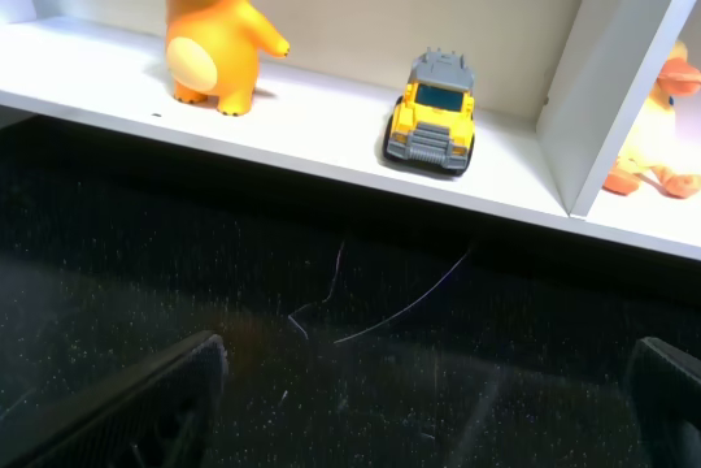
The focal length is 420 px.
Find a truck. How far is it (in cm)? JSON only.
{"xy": [434, 109], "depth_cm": 27.6}
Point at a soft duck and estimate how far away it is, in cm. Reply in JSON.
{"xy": [651, 130], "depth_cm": 33.3}
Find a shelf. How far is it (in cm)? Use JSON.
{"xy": [319, 148], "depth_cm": 29.8}
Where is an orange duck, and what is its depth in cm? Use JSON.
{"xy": [217, 52], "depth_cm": 28.9}
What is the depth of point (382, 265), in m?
0.352
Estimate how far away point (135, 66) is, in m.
0.370
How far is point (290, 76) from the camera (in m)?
0.421
